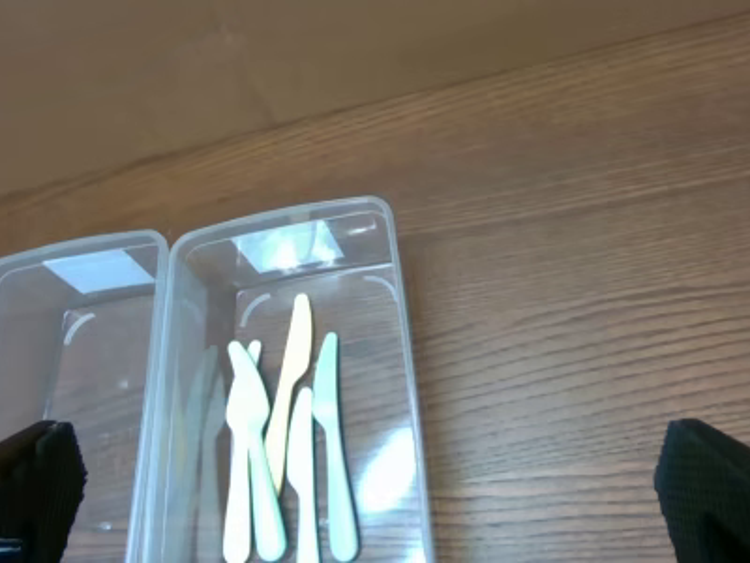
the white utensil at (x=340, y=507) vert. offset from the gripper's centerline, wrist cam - down by 309 millimeters
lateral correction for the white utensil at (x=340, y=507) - left
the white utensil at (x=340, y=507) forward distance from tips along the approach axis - 251 millimeters
